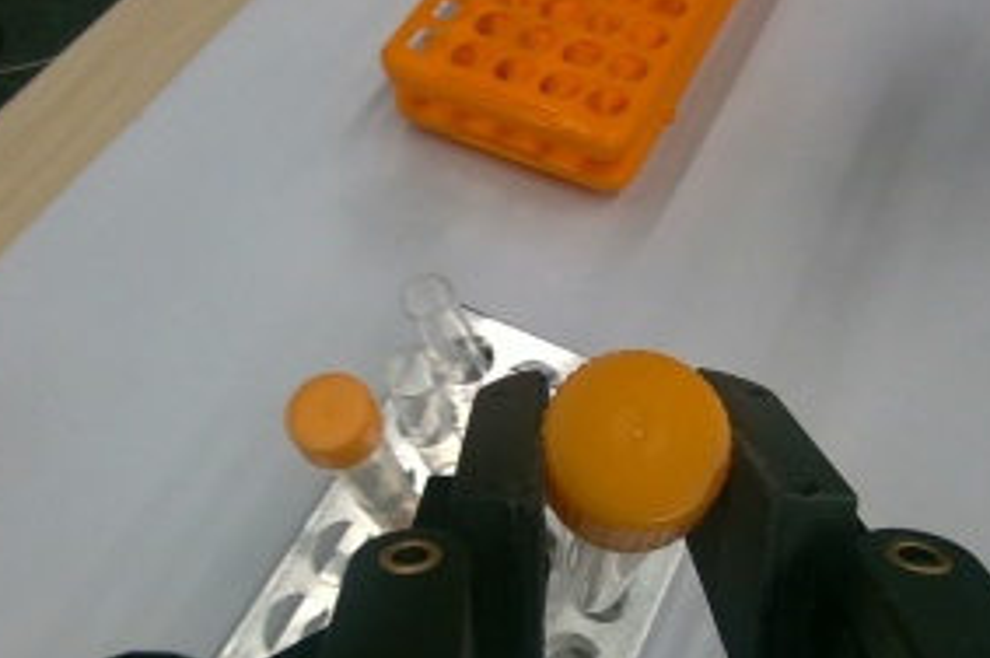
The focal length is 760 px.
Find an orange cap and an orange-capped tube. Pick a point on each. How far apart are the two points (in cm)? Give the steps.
Orange cap: pixel (634, 418), depth ≈ 8.7 cm
Orange-capped tube: pixel (334, 418), depth ≈ 17.3 cm
Gap in the image plane ≈ 5.9 cm
Depth gap = 17.3 - 8.7 = 8.6 cm
Total distance = sqrt(gap in the image plane^2 + depth gap^2) = sqrt(5.9^2 + 8.6^2) = 10.4 cm
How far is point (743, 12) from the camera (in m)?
0.414
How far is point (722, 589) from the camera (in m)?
0.088
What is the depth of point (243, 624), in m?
0.272
